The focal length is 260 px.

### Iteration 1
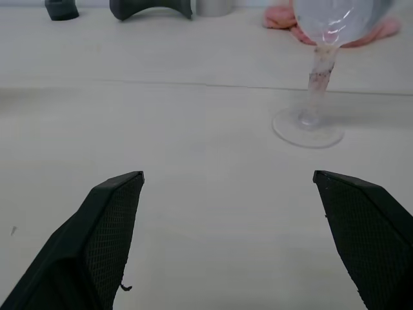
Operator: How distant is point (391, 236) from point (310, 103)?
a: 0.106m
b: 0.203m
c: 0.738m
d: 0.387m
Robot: b

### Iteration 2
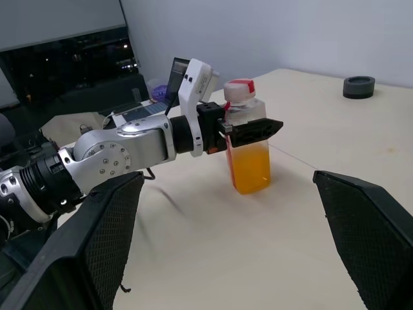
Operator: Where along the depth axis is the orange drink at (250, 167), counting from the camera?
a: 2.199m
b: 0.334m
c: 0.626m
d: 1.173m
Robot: b

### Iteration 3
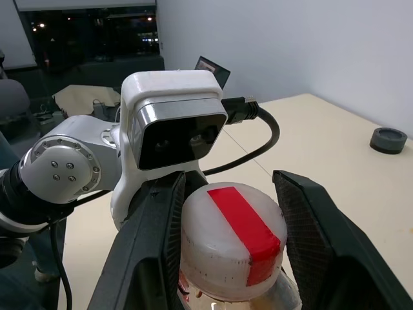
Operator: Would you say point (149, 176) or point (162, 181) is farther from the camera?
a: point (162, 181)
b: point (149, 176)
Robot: b

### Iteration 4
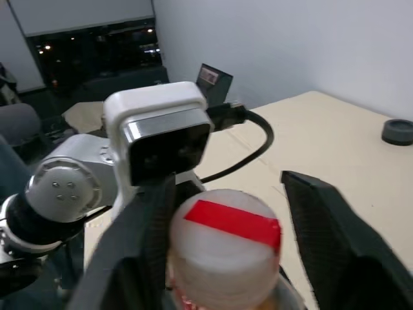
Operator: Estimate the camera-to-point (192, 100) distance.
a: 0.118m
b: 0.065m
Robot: a

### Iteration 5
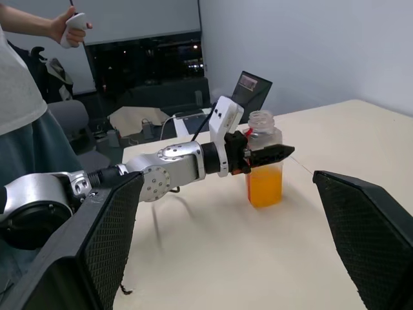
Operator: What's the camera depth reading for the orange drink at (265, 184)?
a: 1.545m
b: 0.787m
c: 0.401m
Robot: c
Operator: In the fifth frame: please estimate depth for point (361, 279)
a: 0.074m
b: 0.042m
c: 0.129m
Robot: a
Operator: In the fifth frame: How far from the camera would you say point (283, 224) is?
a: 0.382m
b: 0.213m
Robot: a
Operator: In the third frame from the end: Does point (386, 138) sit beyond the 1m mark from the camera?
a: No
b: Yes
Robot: a
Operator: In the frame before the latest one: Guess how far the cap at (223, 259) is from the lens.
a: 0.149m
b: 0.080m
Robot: b
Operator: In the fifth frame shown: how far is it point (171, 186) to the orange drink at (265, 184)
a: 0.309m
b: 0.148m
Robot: b
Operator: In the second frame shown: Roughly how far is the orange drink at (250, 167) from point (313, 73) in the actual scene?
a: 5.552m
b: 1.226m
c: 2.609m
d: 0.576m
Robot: d
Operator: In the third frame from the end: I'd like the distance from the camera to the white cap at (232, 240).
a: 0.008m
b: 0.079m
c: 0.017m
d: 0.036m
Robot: b
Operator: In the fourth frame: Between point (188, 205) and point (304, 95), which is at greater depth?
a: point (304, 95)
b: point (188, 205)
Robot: a
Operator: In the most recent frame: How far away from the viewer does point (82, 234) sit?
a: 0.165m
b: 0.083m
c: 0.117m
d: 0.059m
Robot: d
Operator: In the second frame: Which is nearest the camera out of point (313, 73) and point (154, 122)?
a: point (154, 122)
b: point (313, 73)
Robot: a
